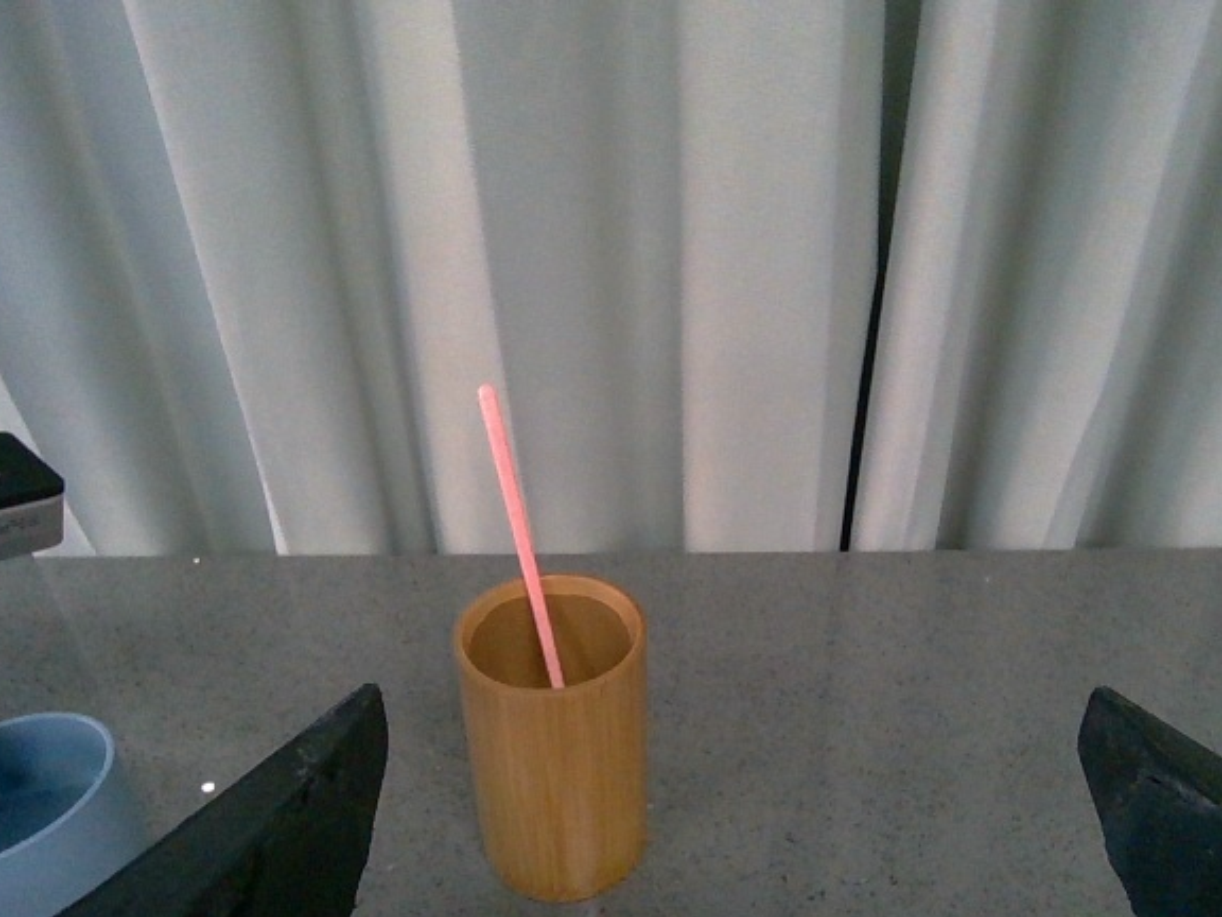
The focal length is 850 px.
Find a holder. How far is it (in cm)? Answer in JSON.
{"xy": [552, 786], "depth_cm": 34.8}
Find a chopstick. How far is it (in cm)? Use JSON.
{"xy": [516, 531], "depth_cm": 37.9}
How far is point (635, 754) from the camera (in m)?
0.37
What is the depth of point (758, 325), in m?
0.56
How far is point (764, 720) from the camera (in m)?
0.49
